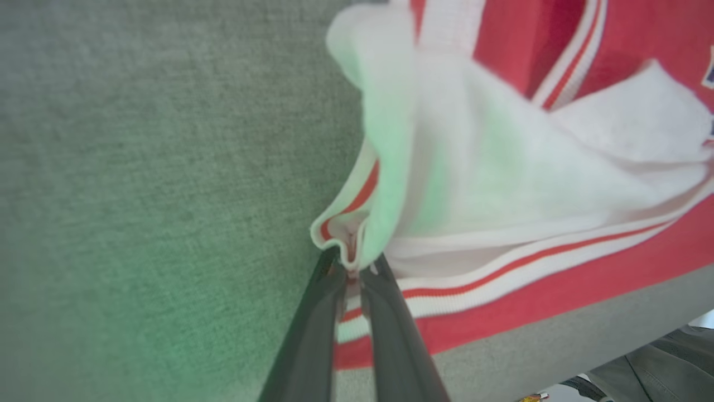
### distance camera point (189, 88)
Roughly 5.9 centimetres

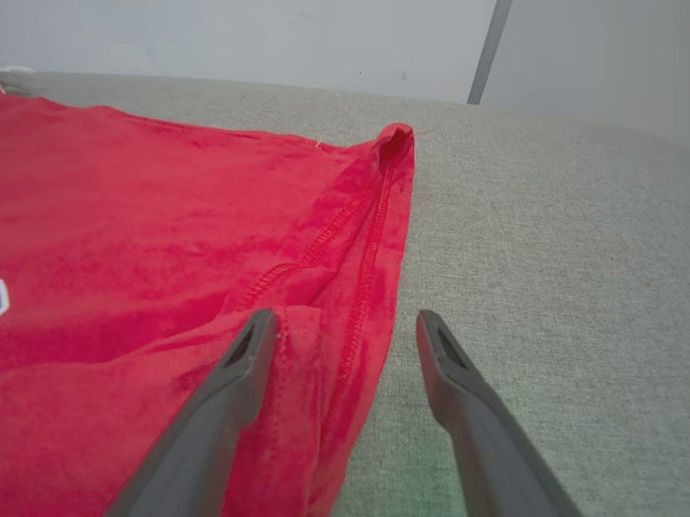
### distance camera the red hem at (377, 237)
Roughly 16.0 centimetres

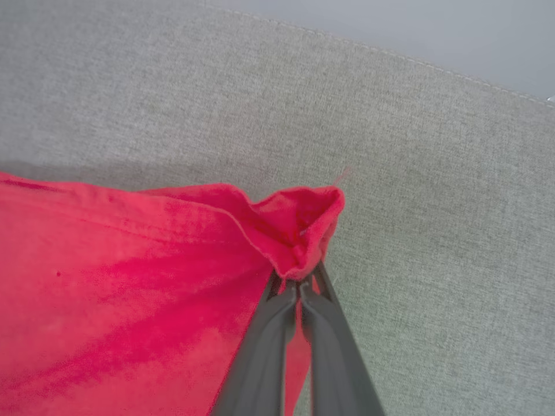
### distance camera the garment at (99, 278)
Roughly 16.8 centimetres

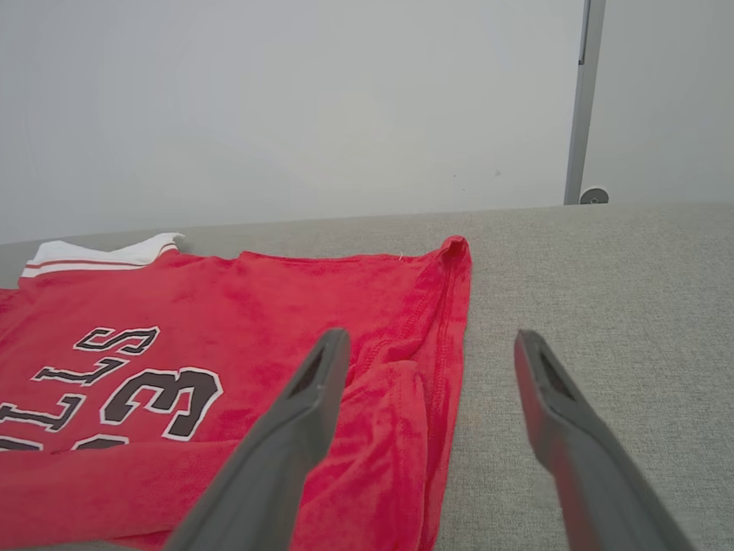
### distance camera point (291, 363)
Roughly 26.5 centimetres

